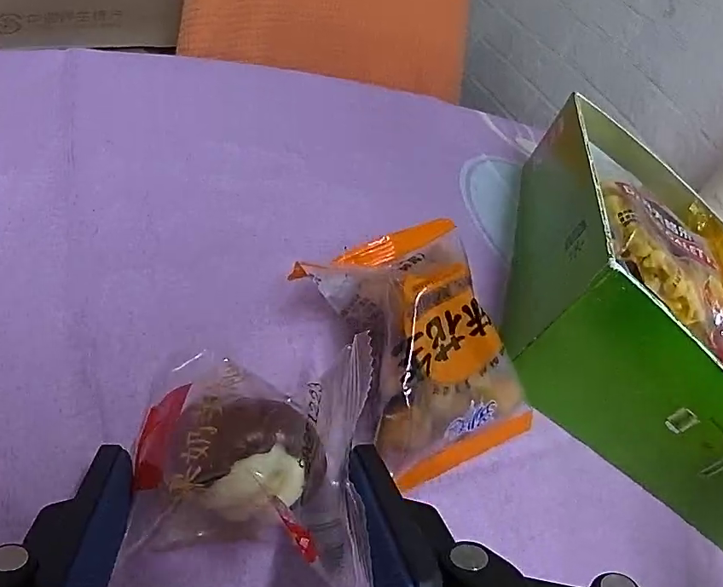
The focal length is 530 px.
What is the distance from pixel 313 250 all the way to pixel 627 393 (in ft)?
0.42

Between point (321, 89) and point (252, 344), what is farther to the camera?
point (321, 89)

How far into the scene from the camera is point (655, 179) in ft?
1.00

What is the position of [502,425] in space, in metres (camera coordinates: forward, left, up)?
(0.161, -0.047, -0.041)

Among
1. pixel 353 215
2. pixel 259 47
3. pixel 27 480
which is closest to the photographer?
pixel 27 480

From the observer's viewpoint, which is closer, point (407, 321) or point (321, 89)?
point (407, 321)

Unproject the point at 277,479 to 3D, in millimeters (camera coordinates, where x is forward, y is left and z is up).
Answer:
(104, 17, -39)

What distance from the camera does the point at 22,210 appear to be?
14.5 cm

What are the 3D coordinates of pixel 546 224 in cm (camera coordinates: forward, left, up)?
(23.0, -8.6, 3.1)

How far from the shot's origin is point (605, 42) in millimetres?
688

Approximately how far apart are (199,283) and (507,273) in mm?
149

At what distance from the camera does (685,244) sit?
23.3 cm

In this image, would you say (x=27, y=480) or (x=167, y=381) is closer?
(x=27, y=480)

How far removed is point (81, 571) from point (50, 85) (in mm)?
210

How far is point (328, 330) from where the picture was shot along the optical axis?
6.73 inches

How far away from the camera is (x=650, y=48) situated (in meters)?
0.63

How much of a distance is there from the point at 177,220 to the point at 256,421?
92 mm

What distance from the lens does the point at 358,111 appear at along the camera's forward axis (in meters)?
0.29

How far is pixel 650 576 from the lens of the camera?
16.9cm

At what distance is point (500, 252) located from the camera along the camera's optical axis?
254mm

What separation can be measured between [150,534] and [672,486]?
20.6 centimetres

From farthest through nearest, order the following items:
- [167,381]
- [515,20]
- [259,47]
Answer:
[515,20] → [259,47] → [167,381]

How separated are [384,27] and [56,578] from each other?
596 millimetres
